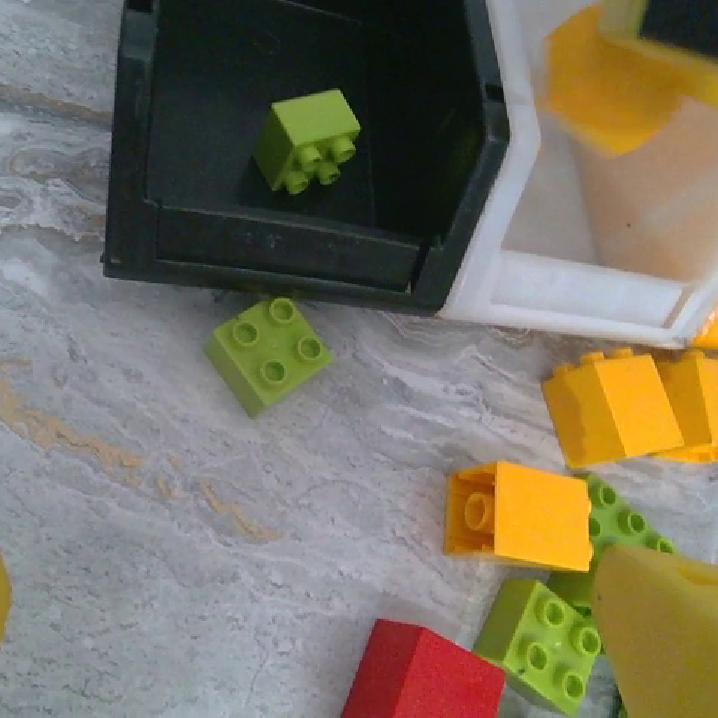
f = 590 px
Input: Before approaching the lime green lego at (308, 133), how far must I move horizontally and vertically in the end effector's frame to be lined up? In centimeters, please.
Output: The gripper should go 0.3 centimeters right and 5.4 centimeters up.
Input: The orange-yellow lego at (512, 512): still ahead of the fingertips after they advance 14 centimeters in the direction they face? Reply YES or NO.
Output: NO
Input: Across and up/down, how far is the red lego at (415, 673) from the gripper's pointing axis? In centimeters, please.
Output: In the tool frame, pointing the fingers straight at the red lego at (415, 673) calls for a shift of 3.4 centimeters right and 8.5 centimeters down.
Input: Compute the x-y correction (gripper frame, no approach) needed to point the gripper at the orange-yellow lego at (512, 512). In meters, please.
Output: Move 0.072 meters right and 0.060 meters down.
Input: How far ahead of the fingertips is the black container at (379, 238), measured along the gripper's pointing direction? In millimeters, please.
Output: Around 129 millimeters to go.
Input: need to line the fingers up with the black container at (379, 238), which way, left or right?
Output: Should be right.
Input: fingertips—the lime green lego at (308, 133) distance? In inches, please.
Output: That's about 6.8 inches.
